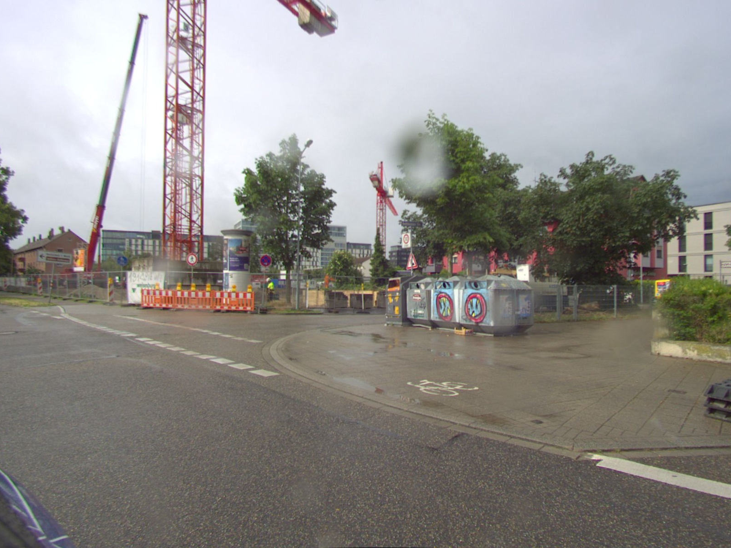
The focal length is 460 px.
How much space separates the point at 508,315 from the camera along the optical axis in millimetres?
11911

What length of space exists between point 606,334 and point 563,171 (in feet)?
37.8

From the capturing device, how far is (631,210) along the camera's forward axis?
19.3 m

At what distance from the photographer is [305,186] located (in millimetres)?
26765

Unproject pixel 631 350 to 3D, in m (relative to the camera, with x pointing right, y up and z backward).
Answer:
(5.35, -1.50, -8.98)

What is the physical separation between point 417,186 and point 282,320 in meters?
7.86

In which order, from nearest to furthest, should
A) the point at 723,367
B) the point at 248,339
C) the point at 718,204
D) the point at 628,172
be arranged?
the point at 723,367 → the point at 248,339 → the point at 628,172 → the point at 718,204

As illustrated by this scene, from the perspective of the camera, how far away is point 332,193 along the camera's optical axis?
26383mm

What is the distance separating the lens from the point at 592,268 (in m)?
21.6

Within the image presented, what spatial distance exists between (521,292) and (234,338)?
773 centimetres

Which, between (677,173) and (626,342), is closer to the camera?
(626,342)

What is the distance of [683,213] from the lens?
1953cm

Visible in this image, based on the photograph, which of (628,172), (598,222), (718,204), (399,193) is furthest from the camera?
(718,204)

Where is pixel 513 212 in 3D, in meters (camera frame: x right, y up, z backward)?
(8.84, 3.58, -26.85)

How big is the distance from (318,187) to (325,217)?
2.14 m

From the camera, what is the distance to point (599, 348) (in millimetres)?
9313

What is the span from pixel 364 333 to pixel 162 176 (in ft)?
80.5

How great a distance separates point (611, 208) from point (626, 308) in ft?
17.7

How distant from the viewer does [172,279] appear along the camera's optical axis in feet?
95.6

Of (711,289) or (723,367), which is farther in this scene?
(711,289)

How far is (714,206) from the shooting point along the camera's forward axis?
201 feet

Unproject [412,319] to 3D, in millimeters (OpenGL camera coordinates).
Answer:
(1626, -1553, -15770)
